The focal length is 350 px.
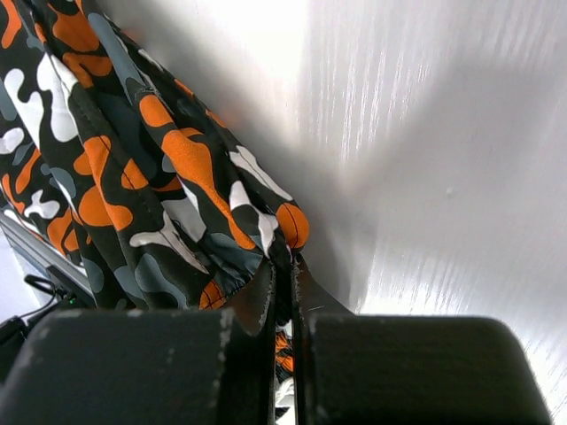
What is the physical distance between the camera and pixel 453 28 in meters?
0.10

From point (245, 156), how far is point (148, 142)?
5.4 cm

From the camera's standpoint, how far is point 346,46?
4.77 inches

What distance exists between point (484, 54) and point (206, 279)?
0.14 metres

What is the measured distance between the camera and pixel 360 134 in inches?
5.22

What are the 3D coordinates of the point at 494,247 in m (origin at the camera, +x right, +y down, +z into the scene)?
(0.070, 0.013, 0.122)

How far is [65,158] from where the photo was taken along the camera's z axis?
18.9 cm

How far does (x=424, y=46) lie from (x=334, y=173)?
0.06 metres

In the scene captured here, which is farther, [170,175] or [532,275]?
[170,175]

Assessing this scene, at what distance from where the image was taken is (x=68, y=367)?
3.2 centimetres

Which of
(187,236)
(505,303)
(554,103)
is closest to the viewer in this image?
(554,103)

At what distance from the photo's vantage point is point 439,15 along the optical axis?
10.2cm

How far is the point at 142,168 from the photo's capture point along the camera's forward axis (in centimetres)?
17.4

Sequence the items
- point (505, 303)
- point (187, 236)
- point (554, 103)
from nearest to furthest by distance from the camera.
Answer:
point (554, 103) < point (505, 303) < point (187, 236)

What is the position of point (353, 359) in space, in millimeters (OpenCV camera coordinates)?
(6, 14, 32)

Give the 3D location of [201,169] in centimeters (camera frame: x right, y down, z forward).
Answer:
(-3.8, -1.7, 14.6)

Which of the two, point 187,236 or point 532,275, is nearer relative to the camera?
point 532,275

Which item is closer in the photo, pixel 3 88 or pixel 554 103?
pixel 554 103

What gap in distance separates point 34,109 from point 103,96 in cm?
5.2

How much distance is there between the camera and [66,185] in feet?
0.63

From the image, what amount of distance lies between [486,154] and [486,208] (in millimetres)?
19

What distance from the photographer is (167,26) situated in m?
0.17
